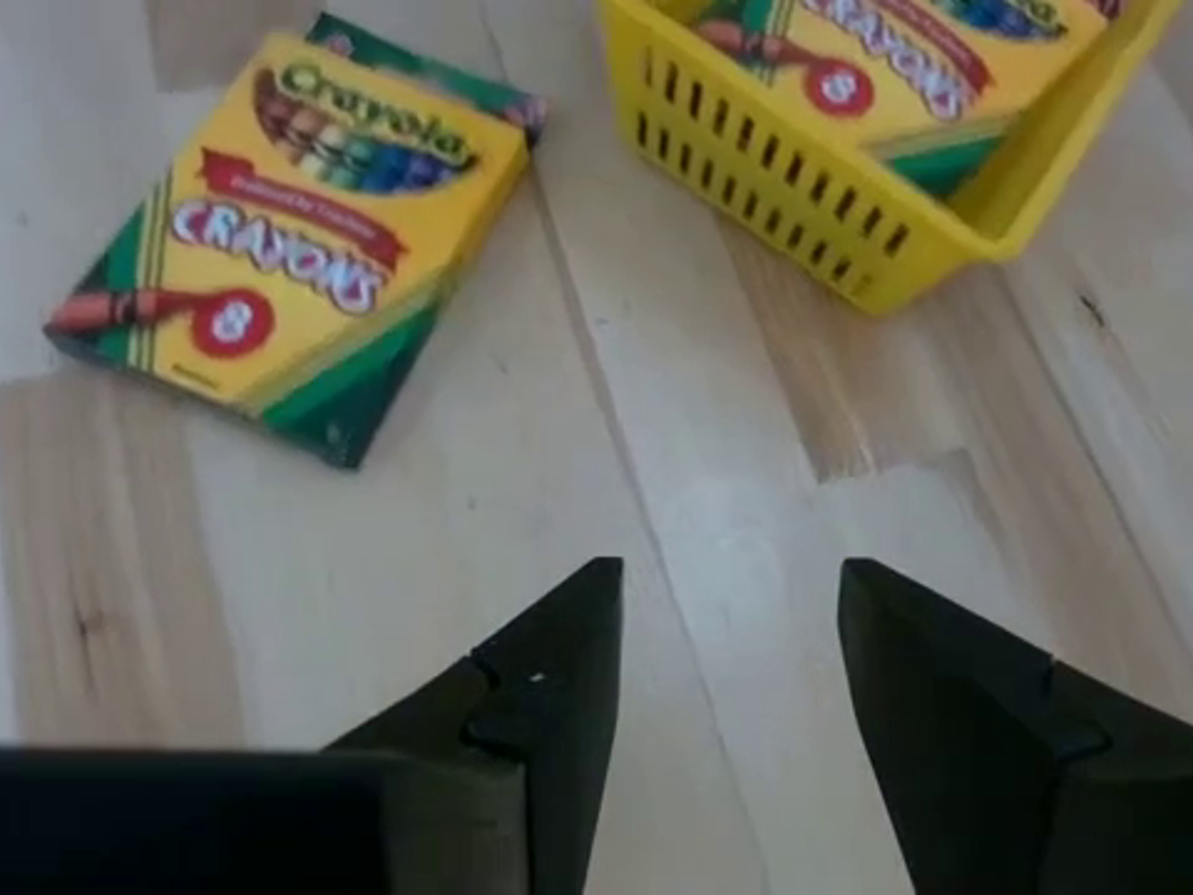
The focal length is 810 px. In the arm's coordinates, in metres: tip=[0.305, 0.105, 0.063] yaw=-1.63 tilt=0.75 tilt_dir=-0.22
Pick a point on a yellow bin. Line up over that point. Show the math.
Yellow bin: pixel (881, 239)
Where the gripper would land: (655, 660)
Error right in the image: about 0.047 m
Error up in the image: about 0.090 m
Image right, in the arm's axes = (cos(yaw), sin(yaw)) = (cos(-1.63), sin(-1.63)) = (-0.059, -0.998)
Image up, in the arm's axes = (-sin(yaw), cos(yaw)) = (0.998, -0.059)
Move = error right * image right + error up * image up = 0.047 * (-0.059, -0.998) + 0.090 * (0.998, -0.059) = (0.087, -0.052) m
Target = tip + move = (0.305, 0.105) + (0.087, -0.052) = (0.392, 0.053) m
Distance to move = sqrt(0.087^2 + (-0.052)^2) = 0.101 m
Lined up before the move (within 0.02 m)? 0.101 >= 0.02, so no
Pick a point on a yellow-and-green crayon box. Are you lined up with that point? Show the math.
Yellow-and-green crayon box: pixel (908, 75)
Where the gripper would land: (655, 660)
Error right in the image: about 0.057 m
Error up in the image: about 0.136 m
Image right, in the arm's axes = (cos(yaw), sin(yaw)) = (cos(-1.63), sin(-1.63)) = (-0.059, -0.998)
Image up, in the arm's axes = (-sin(yaw), cos(yaw)) = (0.998, -0.059)
Move = error right * image right + error up * image up = 0.057 * (-0.059, -0.998) + 0.136 * (0.998, -0.059) = (0.132, -0.065) m
Target = tip + move = (0.305, 0.105) + (0.132, -0.065) = (0.437, 0.040) m
Distance to move = sqrt(0.132^2 + (-0.065)^2) = 0.147 m
Lined up (within 0.02 m)? 0.147 >= 0.02, so no
